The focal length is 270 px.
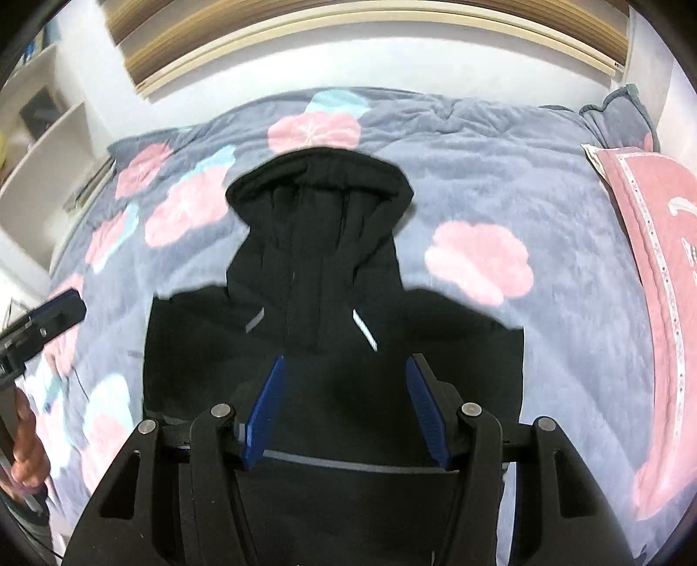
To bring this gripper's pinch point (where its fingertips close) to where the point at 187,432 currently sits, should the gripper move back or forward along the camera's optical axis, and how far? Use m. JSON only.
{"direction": "back", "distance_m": 0.062}

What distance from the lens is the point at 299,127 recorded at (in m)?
0.53

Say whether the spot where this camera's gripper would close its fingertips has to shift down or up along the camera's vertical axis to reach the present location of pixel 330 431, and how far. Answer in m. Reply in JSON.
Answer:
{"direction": "down", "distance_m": 0.114}

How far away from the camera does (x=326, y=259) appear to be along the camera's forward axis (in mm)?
339

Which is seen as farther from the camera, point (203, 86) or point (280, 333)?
point (203, 86)

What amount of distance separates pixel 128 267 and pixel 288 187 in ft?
1.33

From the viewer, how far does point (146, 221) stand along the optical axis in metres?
0.50

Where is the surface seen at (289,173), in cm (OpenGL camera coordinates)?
(-9.1, 18.1, -38.4)

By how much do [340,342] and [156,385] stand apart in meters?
0.26

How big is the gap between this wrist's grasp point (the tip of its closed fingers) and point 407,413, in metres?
0.16

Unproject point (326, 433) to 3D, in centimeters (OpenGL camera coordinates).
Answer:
(-2.2, -15.4, -25.8)

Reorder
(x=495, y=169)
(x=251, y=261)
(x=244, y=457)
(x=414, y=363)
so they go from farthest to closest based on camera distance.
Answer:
(x=495, y=169) → (x=251, y=261) → (x=414, y=363) → (x=244, y=457)

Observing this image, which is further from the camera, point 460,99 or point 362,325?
point 460,99

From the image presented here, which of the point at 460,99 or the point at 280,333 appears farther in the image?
the point at 460,99

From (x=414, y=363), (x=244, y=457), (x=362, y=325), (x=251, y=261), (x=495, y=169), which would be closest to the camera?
(x=244, y=457)

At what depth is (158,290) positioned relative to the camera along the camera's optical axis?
40.1 centimetres

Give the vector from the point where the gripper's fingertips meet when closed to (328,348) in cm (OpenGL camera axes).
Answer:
(-2.3, -3.0, -16.9)

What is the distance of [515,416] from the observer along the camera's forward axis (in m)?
0.23

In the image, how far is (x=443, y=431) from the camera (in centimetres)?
6.9

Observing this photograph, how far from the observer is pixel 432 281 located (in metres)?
0.34

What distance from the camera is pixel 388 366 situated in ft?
0.91

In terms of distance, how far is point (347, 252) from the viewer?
33.3cm

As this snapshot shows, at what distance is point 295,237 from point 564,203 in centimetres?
47.5

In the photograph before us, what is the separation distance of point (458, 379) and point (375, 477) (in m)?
0.14

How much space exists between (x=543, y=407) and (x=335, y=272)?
310 mm

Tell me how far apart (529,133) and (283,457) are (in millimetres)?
736

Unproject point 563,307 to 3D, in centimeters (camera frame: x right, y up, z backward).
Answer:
(29.9, -2.5, -28.3)
